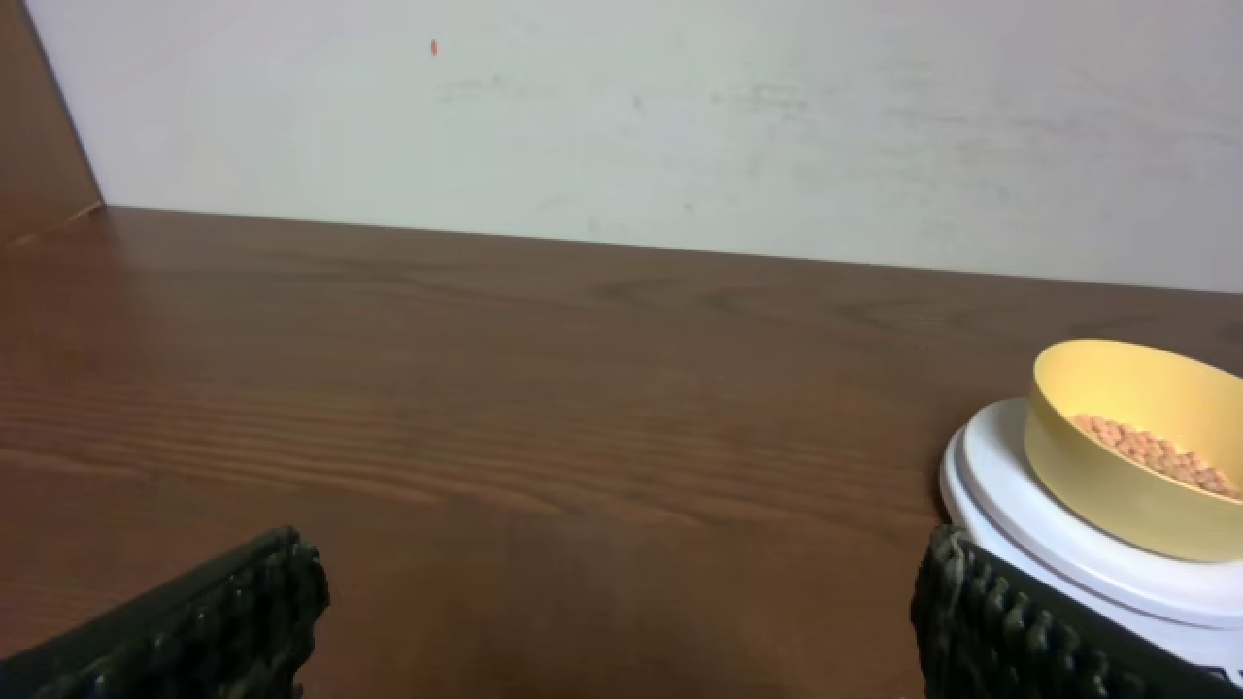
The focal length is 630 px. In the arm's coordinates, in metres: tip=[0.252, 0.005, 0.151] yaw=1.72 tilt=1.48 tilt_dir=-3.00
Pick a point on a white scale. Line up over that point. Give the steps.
White scale: at (1172, 599)
Where the gripper would land: below the picture
Gap right in the picture ≈ 0.228 m
Gap up in the picture ≈ 0.100 m
Picture right, in the arm's axes = (cos(yaw), sin(yaw)) = (cos(1.72), sin(1.72)) = (-0.149, 0.989)
Picture up, in the arm's axes = (-sin(yaw), cos(yaw)) = (-0.989, -0.149)
Move = gap right × picture right + gap up × picture up = 0.228 × (-0.149, 0.989) + 0.100 × (-0.989, -0.149) = (-0.133, 0.211) m
Target = tip + move = (0.252, 0.005) + (-0.133, 0.211) = (0.119, 0.216) m
Distance to move = √((-0.133)² + 0.211²) = 0.249 m
Lined up to begin with (within 0.02 m)? 0.249 ≥ 0.02, so no
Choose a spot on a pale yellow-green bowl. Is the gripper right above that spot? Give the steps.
Pale yellow-green bowl: at (1123, 381)
Where the gripper would land: below the picture
Gap right in the picture ≈ 0.266 m
Gap up in the picture ≈ 0.209 m
Picture right, in the arm's axes = (cos(yaw), sin(yaw)) = (cos(1.72), sin(1.72)) = (-0.149, 0.989)
Picture up, in the arm's axes = (-sin(yaw), cos(yaw)) = (-0.989, -0.149)
Move = gap right × picture right + gap up × picture up = 0.266 × (-0.149, 0.989) + 0.209 × (-0.989, -0.149) = (-0.246, 0.232) m
Target = tip + move = (0.252, 0.005) + (-0.246, 0.232) = (0.006, 0.237) m
Distance to move = √((-0.246)² + 0.232²) = 0.338 m
Lined up (within 0.02 m)? 0.338 ≥ 0.02, so no
